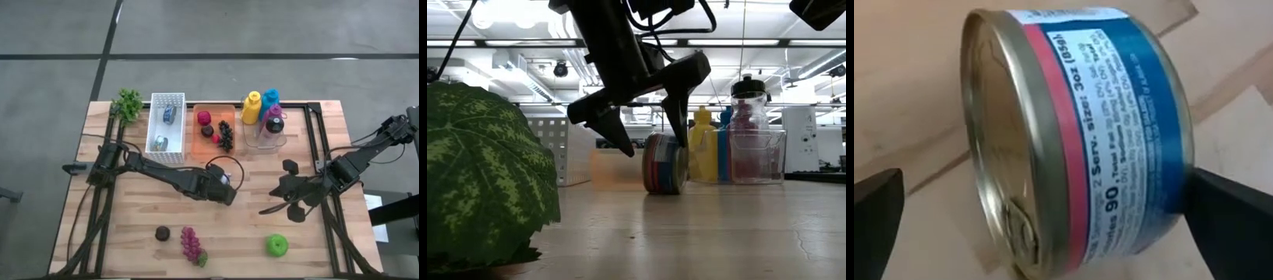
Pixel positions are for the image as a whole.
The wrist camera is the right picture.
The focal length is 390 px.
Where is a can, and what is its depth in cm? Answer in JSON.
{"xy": [1084, 134], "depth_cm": 8.7}
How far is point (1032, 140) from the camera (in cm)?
8.5
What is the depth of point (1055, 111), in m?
0.087
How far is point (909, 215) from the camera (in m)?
0.156
